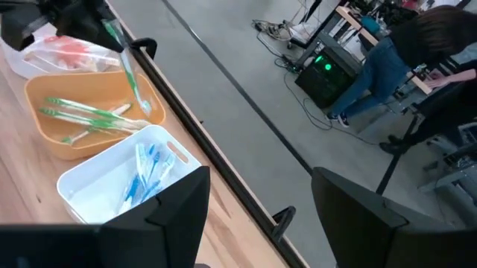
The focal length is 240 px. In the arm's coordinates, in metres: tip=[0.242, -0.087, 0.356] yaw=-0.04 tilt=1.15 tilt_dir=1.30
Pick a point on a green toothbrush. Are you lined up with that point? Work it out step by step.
Green toothbrush: at (127, 62)
Spot straight below the gripper: below the picture
Error right in the picture ≈ -0.112 m
Error up in the picture ≈ 0.272 m
Picture right, in the arm's axes = (cos(yaw), sin(yaw)) = (cos(-0.04), sin(-0.04)) = (0.999, -0.040)
Picture up, in the arm's axes = (-sin(yaw), cos(yaw)) = (0.040, 0.999)
Move = error right * picture right + error up * picture up = -0.112 * (0.999, -0.040) + 0.272 * (0.040, 0.999) = (-0.101, 0.276) m
Target = tip + move = (0.242, -0.087) + (-0.101, 0.276) = (0.141, 0.189) m
Distance to move = sqrt((-0.101)^2 + 0.276^2) = 0.294 m
Lined up (within 0.02 m)? 0.294 >= 0.02, so no
